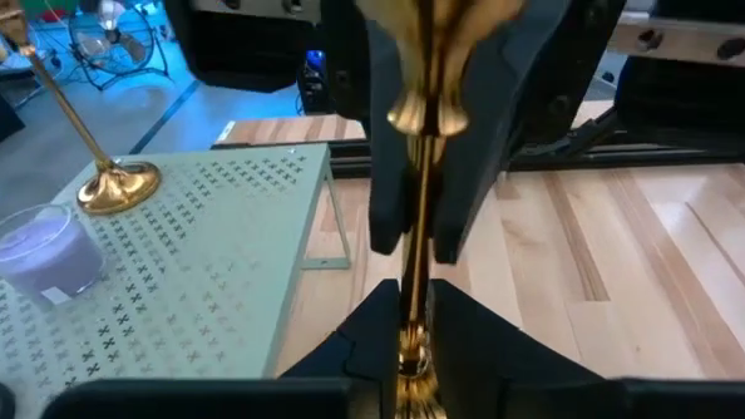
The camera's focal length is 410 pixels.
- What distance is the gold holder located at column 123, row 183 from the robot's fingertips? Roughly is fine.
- 13 inches
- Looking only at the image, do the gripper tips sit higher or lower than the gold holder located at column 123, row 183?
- lower
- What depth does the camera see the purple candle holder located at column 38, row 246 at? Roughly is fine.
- 10 inches
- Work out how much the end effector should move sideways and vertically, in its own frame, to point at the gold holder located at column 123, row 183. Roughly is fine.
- 9 inches to the left, 1 inch down
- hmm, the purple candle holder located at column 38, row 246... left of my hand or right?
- left
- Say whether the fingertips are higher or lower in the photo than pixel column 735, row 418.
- higher
